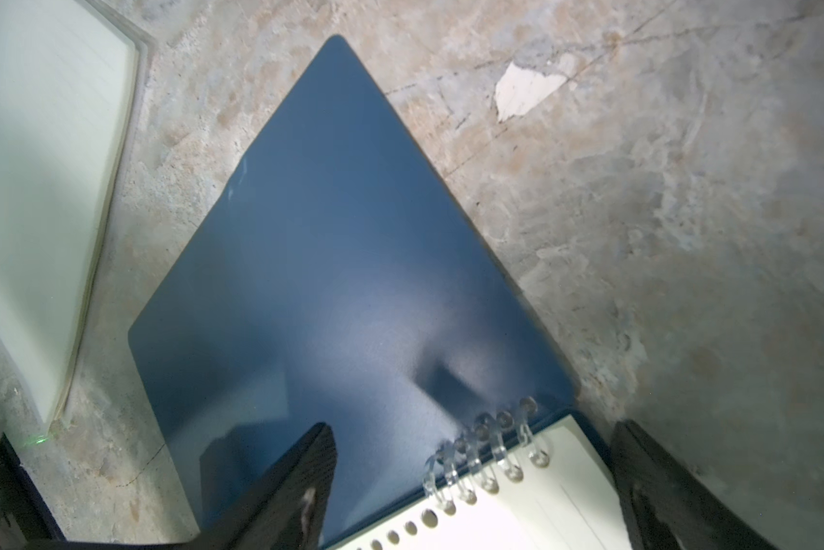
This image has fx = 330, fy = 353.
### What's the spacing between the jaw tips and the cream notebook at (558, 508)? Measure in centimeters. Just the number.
4

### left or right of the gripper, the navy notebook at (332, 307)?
left

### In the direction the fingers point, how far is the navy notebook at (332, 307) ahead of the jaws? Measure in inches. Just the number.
2

